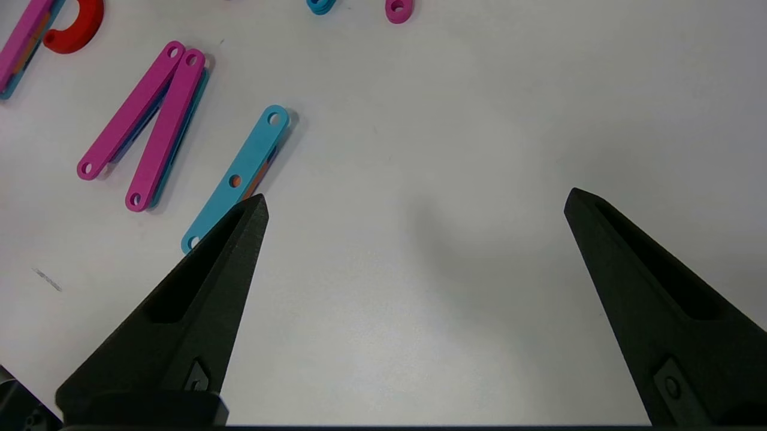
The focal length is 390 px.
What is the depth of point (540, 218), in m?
0.223
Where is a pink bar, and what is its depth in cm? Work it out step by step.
Location: (187, 76)
Edges: (133, 210), (197, 50)
Size in pixels = √((197 − 133)² + (210 − 50)²) = 172 px
Real size ≈ 12.8 cm
Distance from the camera = focal length × real size ÷ size in pixels = 390 × 12.8 ÷ 172 = 29.0 cm
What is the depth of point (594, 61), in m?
0.232
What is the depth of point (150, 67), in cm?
29.9
